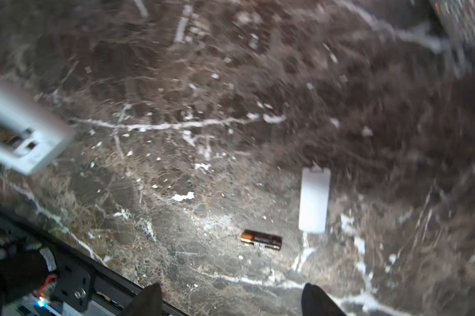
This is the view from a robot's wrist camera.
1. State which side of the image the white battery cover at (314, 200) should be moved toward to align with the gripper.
Left.
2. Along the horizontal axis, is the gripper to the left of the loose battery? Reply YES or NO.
YES.
